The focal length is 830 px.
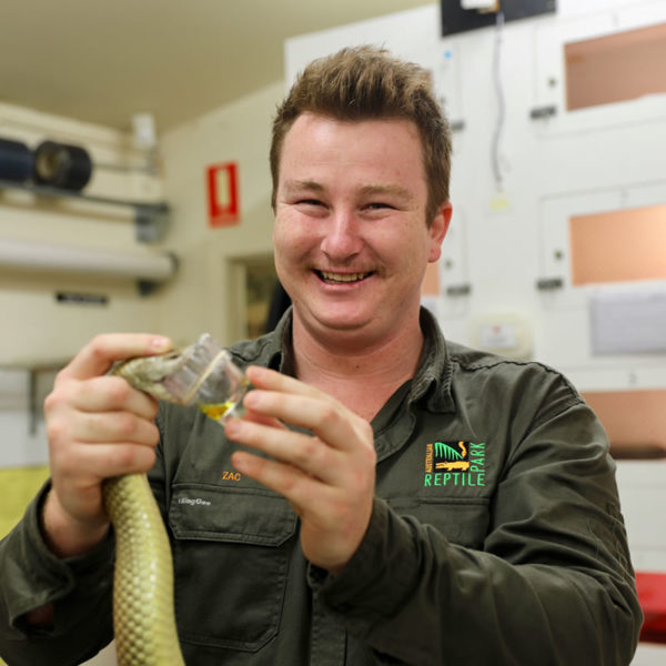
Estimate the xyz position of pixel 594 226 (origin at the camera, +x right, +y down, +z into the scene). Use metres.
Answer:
(0.88, -0.36, 2.78)

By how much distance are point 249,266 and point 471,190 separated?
8.00ft

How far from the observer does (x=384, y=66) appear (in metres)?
1.35

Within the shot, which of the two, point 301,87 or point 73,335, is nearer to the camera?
point 301,87

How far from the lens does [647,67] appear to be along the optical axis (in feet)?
8.92

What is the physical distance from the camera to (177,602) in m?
1.27

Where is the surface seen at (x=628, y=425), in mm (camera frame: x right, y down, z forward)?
(964, 302, 2689)

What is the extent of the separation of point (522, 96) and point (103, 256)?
256cm

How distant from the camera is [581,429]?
123cm

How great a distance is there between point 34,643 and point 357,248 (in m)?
0.71

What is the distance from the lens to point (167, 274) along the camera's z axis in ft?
16.5

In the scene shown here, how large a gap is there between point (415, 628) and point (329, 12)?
3608 mm

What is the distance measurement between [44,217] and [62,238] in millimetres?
165

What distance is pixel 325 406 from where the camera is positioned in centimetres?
75

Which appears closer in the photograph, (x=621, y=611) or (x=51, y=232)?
(x=621, y=611)

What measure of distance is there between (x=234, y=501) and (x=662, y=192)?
6.45ft

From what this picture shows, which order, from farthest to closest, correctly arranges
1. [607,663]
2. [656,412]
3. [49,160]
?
1. [49,160]
2. [656,412]
3. [607,663]

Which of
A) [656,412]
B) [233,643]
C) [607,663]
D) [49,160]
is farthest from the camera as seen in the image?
[49,160]

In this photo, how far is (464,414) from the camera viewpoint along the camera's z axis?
51.1 inches

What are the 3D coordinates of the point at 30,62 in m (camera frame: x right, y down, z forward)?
(-1.49, -1.34, 4.08)

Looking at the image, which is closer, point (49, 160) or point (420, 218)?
point (420, 218)

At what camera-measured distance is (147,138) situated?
15.9 feet

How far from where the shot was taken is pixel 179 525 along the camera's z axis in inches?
50.9
